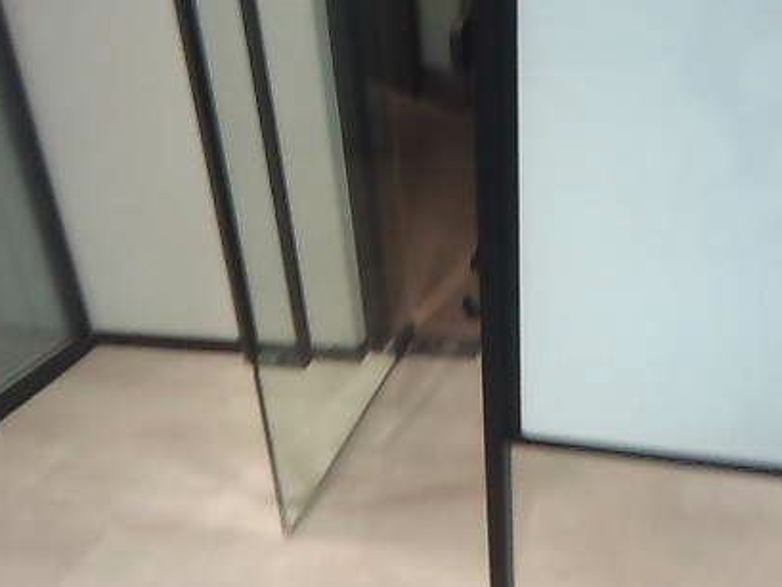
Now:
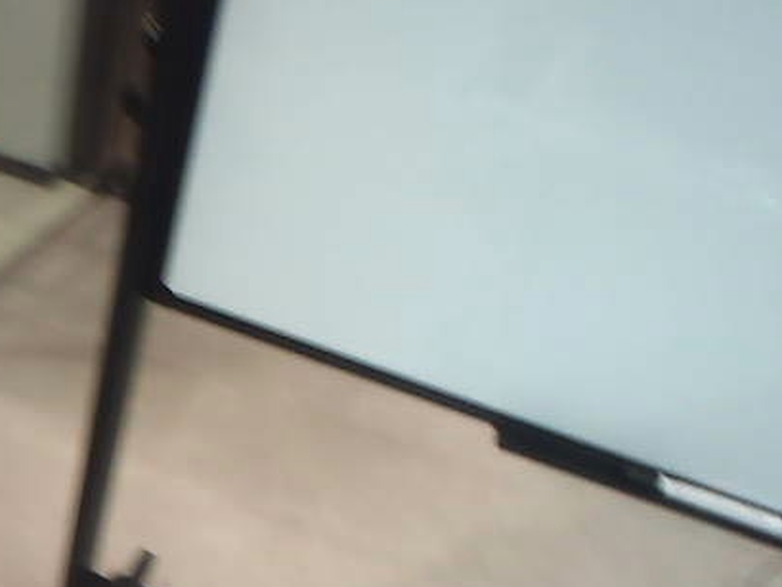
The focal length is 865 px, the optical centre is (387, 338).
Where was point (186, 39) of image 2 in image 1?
[506, 251]
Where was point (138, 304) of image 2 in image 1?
[507, 448]
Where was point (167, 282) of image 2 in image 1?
[523, 424]
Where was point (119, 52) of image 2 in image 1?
[392, 235]
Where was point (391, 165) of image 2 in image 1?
[683, 294]
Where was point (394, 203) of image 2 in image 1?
[694, 322]
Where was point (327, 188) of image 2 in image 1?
[636, 324]
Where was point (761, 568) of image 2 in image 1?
out of view
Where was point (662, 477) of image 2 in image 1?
out of view
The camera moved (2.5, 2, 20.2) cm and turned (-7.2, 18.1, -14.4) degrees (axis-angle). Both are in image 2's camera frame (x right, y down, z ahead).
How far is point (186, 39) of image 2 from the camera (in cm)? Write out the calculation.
Same point in image 1: (506, 251)
Lens distortion: small
Without the rotation = (506, 251) rotated by (7.2, -18.1, 14.4) degrees = (265, 138)
Shift in y = 138 - 39 = 99 px
Pixels from centre = 138 - 338 = -200 px
Depth = (focal length * move down - pixels from centre * move ahead) / shift = (865 * 2 - (-200) * 20.2) / 99 = (1730 - (-4040)) / 99 = 5770 / 99 = 58.3 cm
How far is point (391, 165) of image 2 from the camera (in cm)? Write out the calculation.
Same point in image 1: (683, 294)
Lens distortion: small
Without the rotation = (683, 294) rotated by (7.2, -18.1, 14.4) degrees = (418, 228)
Shift in y = 228 - 165 = 63 px
Pixels from centre = 228 - 338 = -110 px
Depth = (focal length * move down - pixels from centre * move ahead) / shift = (865 * 2 - (-110) * 20.2) / 63 = (1730 - (-2222)) / 63 = 3952 / 63 = 62.7 cm
